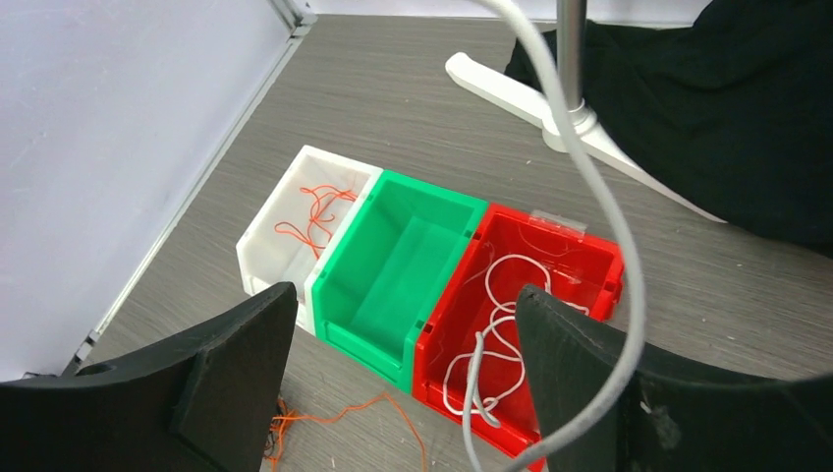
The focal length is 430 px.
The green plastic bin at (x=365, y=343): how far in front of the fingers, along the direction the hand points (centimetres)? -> 10.0 cm.
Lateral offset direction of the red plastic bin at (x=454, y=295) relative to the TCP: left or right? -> Right.
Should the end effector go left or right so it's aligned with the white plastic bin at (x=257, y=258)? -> Left.
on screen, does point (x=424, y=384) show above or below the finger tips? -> Below.
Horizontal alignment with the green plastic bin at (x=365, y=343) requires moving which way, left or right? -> Left.
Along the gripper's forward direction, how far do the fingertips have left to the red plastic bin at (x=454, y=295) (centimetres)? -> 11.1 cm.
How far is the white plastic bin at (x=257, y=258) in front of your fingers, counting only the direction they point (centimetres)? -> 21.3 cm.
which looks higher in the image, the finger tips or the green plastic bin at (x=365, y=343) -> The finger tips.
